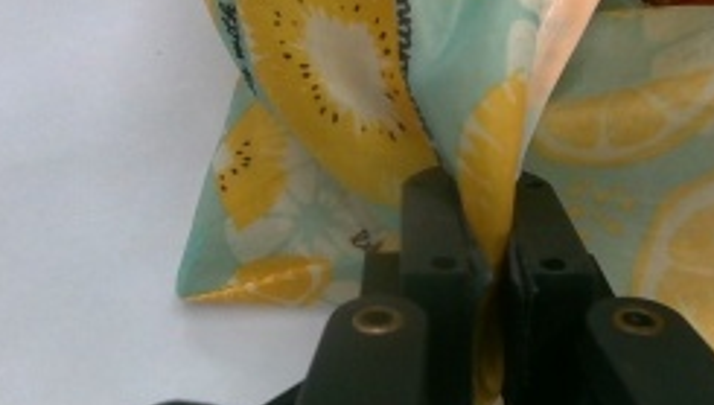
point [508, 187] observed depth - 0.08 meters
point [103, 10] depth (from camera) - 0.18 meters
point [45, 4] / point [464, 394] distance - 0.16 meters
